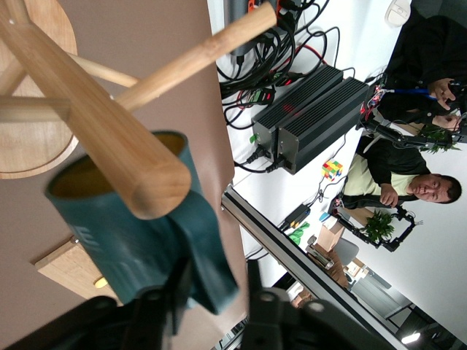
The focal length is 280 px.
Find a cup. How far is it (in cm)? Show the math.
Pixel: (135, 251)
Endpoints: (91, 257), (213, 211)
Apparent span = √((213 − 91)² + (257 − 211)²) = 130 px
Real span ≈ 6.5 cm
Depth = focal length × real span ÷ apparent span = 280 × 6.5 ÷ 130 = 14.0 cm
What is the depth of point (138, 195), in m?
0.094
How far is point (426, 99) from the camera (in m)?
1.422
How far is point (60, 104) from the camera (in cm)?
11.7
